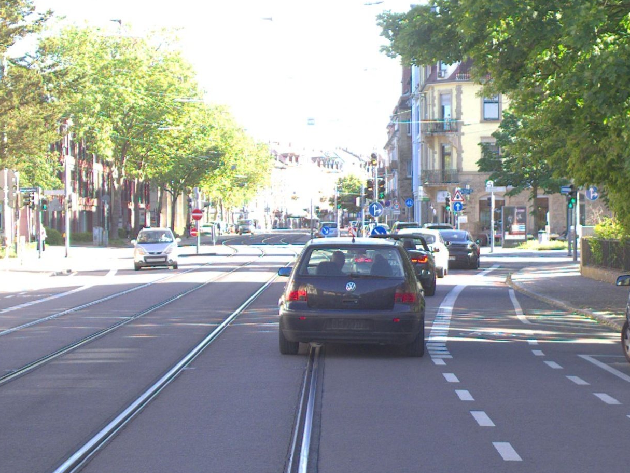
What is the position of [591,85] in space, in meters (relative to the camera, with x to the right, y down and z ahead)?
(4.20, -2.27, 26.89)

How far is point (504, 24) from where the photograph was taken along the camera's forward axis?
27606 millimetres

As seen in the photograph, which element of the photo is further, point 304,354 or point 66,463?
point 304,354

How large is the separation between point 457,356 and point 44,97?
49023mm

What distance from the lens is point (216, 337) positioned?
24.1 metres

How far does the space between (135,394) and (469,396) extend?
303cm

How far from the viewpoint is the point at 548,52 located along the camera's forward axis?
2880 cm

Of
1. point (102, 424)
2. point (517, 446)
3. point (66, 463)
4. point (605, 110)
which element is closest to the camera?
point (66, 463)

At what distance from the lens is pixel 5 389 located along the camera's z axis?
1695 centimetres

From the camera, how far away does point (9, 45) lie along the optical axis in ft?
222

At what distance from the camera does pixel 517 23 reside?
26.8 m

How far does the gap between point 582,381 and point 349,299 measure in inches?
123

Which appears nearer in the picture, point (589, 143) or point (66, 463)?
point (66, 463)

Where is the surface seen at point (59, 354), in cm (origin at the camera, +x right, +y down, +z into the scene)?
(-305, 140, 2126)

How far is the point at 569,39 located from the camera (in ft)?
88.5

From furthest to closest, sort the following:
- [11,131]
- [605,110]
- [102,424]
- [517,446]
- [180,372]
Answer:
[11,131] > [605,110] > [180,372] > [102,424] > [517,446]

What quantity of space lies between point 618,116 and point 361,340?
11653mm

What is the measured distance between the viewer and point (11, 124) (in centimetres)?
6720

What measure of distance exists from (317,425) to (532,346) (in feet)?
30.6

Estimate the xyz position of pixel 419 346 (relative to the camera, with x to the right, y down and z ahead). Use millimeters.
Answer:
(1182, 1223, 19989)

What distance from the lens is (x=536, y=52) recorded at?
28492 millimetres

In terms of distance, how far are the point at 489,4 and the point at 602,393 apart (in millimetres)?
11204

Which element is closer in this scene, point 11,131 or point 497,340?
point 497,340
